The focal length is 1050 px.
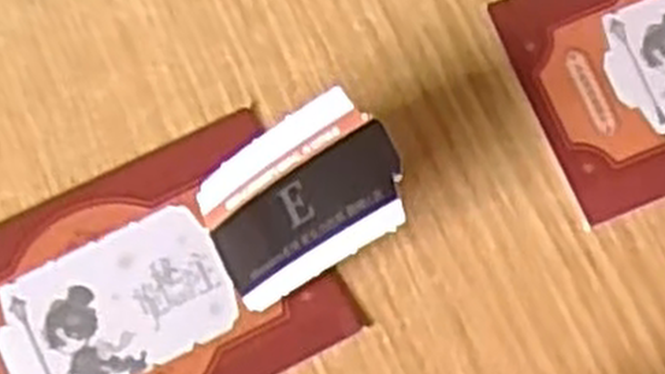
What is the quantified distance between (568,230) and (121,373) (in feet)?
0.32

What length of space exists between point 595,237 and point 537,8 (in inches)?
2.07

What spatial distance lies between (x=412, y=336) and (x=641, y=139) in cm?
6.5

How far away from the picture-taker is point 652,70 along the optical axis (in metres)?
0.23

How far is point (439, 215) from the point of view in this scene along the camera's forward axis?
0.22 meters

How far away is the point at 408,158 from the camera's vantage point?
0.22 metres

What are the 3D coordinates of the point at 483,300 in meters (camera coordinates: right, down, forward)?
(0.031, 0.023, 0.215)

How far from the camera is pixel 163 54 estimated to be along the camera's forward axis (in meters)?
0.23

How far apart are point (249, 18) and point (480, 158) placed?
59 mm

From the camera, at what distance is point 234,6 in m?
0.23

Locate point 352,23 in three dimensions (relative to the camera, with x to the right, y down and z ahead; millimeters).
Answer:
(4, -36, 232)

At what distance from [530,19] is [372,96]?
0.128 feet

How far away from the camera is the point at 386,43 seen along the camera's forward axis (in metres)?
0.23

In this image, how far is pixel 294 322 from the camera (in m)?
0.21

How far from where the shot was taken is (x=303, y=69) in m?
0.23

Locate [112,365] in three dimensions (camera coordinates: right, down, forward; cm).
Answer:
(-4.4, 3.6, 21.1)

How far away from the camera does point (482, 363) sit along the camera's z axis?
211 mm
